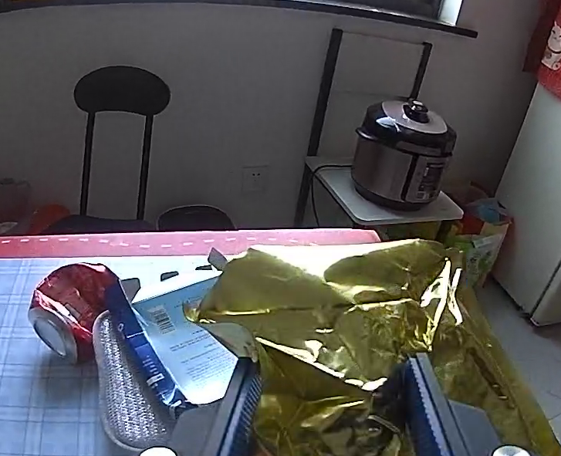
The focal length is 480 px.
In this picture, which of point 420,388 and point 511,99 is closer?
point 420,388

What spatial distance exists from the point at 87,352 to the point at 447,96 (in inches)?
59.67

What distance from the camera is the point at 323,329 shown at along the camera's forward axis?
4.81 inches

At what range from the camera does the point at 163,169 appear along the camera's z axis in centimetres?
141.1

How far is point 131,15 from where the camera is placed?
110.5 centimetres

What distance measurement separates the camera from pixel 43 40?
3.443ft

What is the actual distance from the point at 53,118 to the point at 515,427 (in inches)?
51.98

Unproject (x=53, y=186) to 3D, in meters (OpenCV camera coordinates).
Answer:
(-0.675, -0.129, 1.294)

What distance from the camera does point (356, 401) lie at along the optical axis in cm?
11.1

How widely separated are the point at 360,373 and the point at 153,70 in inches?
49.28

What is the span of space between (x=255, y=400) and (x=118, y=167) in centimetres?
132.9

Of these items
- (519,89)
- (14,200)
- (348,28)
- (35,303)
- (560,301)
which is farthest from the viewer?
(519,89)

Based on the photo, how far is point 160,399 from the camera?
1.179 feet

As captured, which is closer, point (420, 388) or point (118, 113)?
point (420, 388)

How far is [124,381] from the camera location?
14.99 inches

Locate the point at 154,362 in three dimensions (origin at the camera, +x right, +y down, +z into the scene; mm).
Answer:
(-110, 113, 387)

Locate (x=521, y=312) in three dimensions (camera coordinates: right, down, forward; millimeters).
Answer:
(929, 321, 1654)

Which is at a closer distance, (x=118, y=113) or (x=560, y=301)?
(x=118, y=113)

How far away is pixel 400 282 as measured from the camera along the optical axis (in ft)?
0.448

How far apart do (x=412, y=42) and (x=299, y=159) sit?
0.537 m

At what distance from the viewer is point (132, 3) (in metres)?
1.084

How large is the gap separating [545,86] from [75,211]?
5.303 feet

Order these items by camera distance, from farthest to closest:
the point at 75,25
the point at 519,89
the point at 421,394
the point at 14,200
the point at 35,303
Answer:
1. the point at 519,89
2. the point at 14,200
3. the point at 75,25
4. the point at 35,303
5. the point at 421,394
